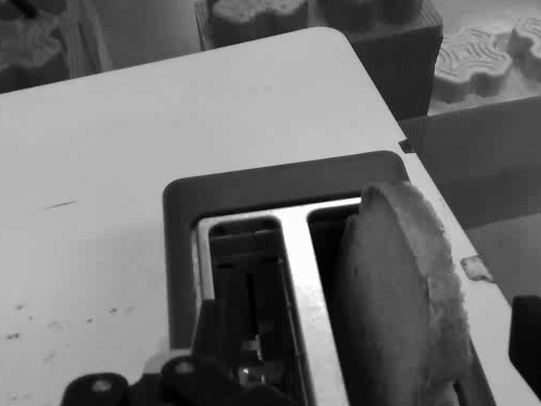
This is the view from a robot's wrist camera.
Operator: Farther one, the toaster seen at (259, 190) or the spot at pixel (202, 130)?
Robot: spot at pixel (202, 130)
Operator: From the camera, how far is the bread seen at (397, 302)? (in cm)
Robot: 25.2
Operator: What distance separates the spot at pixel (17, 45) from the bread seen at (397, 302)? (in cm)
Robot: 67.2
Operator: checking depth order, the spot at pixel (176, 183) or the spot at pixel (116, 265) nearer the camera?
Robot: spot at pixel (176, 183)
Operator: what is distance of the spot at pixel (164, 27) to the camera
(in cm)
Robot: 182.0
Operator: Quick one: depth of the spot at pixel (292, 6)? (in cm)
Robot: 88.6
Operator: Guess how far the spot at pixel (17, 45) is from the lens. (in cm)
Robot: 77.4
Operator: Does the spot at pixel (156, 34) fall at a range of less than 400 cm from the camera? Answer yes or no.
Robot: Yes.
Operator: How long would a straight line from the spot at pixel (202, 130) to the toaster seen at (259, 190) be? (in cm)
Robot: 29.5
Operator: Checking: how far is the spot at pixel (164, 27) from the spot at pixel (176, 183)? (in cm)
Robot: 158.4
